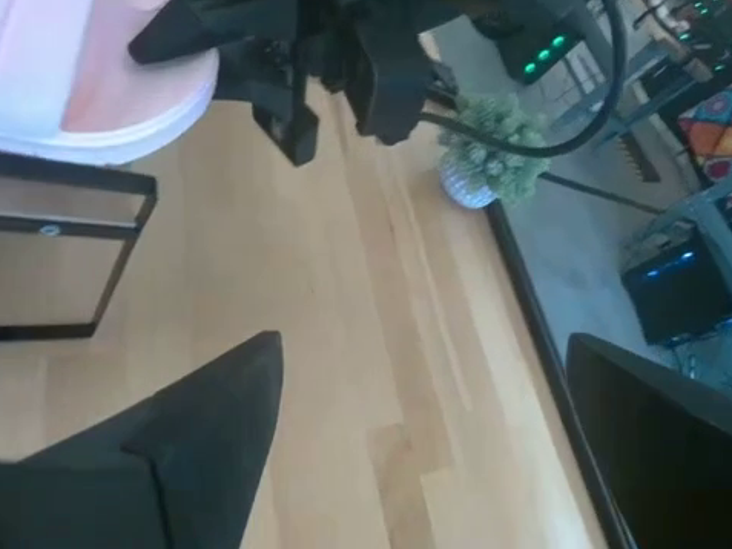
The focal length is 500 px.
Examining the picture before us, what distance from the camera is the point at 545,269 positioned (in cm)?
249.1

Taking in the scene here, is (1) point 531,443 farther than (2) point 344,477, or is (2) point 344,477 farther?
(1) point 531,443

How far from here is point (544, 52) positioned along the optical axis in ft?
10.569

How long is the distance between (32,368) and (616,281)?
3091mm

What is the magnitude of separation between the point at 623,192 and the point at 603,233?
74.6 cm

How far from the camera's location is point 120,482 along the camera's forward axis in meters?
0.048

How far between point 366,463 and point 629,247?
3.339m

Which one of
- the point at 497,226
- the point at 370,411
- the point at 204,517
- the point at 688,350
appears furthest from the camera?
the point at 688,350

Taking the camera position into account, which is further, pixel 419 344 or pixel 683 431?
pixel 419 344

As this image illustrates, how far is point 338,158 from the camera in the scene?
594 mm

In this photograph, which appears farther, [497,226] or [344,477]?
[497,226]

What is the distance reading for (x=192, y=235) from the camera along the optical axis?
438 mm

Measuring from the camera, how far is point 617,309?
2763 millimetres

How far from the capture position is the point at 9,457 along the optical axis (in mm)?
300

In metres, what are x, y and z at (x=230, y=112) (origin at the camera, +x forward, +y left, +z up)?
(0.533, 0.142, 0.171)

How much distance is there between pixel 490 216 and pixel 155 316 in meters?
0.489

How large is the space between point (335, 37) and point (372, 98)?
0.044 meters

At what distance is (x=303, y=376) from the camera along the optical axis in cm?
43.3

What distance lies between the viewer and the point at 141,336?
1.229 feet

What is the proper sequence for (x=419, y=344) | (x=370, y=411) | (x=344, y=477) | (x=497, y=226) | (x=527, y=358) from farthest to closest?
(x=497, y=226) → (x=527, y=358) → (x=419, y=344) → (x=370, y=411) → (x=344, y=477)

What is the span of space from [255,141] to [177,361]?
0.843 ft

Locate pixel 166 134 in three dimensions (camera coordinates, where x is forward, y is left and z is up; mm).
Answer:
(238, 93, 66)

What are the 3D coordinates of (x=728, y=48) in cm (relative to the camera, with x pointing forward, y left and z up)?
(315.5, -240.4, 150.4)
